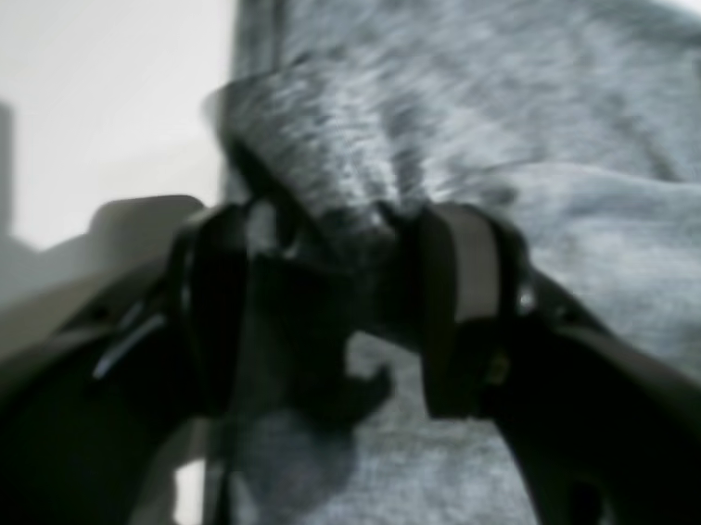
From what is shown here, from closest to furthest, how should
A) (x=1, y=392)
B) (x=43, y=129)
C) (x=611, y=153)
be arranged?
(x=1, y=392) → (x=43, y=129) → (x=611, y=153)

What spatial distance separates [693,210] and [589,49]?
7.0cm

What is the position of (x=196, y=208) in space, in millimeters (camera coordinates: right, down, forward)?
(-40, -14, 131)

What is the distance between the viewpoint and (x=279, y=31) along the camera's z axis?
0.462 feet

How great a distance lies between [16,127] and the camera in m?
0.116

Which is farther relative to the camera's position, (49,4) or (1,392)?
(49,4)

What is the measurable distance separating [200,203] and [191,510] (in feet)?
0.259

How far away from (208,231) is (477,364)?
2.12 inches

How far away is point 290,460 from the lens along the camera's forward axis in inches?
5.05

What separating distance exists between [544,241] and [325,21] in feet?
0.310

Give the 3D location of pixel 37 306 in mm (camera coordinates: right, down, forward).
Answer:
(-72, 10, 115)

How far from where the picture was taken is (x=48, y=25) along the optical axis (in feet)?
0.395

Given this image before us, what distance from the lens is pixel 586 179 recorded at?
16.8 centimetres

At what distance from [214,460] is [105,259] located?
0.057 m

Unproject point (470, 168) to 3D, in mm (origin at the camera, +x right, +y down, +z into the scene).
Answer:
(36, -28, 153)

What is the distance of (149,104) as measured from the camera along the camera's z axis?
128 millimetres

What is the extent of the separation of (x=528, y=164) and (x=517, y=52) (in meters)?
0.041

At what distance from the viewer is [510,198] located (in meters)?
0.154

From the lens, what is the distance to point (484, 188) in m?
0.152

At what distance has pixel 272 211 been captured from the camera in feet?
0.421

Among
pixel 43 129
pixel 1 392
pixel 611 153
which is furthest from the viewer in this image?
pixel 611 153

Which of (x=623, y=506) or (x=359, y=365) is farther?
(x=359, y=365)
